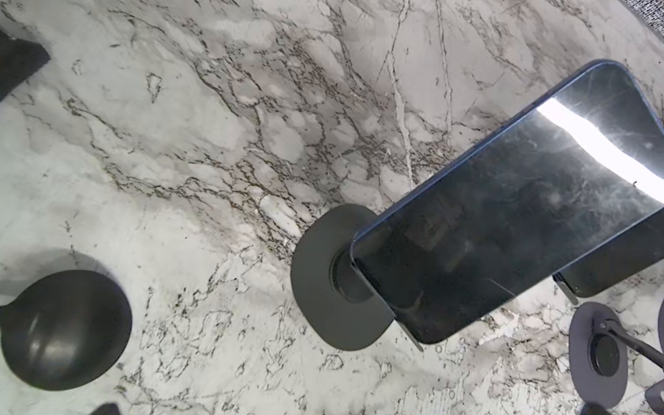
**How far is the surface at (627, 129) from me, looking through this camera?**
Along the camera's viewing axis, the surface at (627, 129) is 7.3 inches out.

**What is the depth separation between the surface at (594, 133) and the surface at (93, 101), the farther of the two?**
The extra depth of the surface at (93, 101) over the surface at (594, 133) is 1.8 inches.

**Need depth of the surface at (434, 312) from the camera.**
The surface at (434, 312) sits 8.9 inches from the camera.

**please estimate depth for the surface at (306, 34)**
The estimated depth of the surface at (306, 34) from the camera is 11.6 inches.

